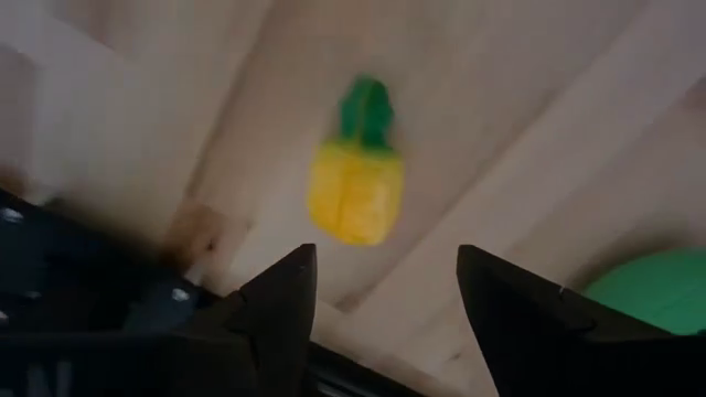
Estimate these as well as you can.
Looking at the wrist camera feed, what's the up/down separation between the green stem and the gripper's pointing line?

To line the gripper up with the green stem in its own frame, it must move 3.8 centimetres up.

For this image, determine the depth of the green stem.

Along the camera's viewing axis, the green stem is 16.2 centimetres out.

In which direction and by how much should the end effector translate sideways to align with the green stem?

The left-right offset of the green stem with respect to the end effector is 0.5 centimetres left.

